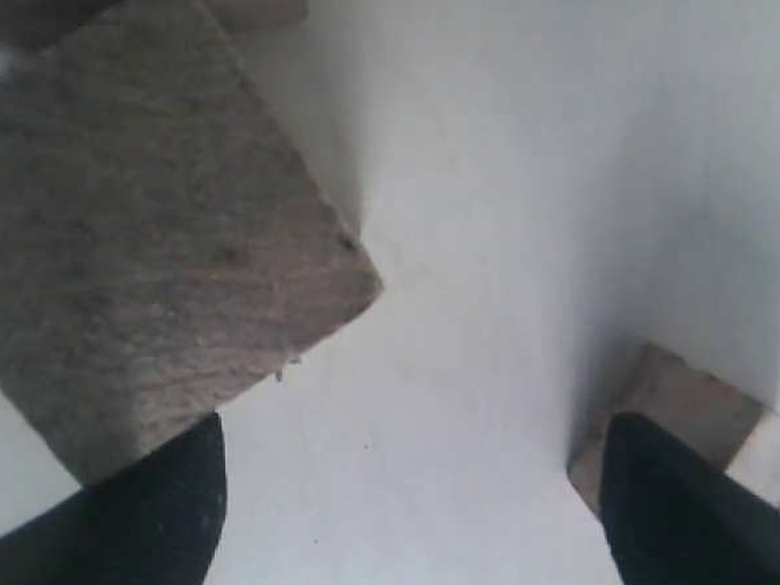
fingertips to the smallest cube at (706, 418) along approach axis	7mm
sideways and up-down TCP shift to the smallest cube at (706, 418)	Right by 58mm; up by 2mm
